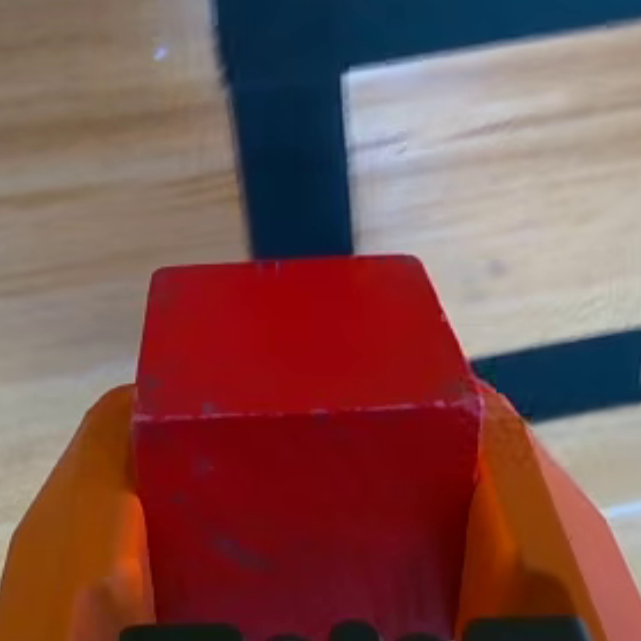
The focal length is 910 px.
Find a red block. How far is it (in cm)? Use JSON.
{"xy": [309, 412], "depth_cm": 10.2}
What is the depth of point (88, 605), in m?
0.096
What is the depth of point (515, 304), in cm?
18.0
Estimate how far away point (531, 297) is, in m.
0.180
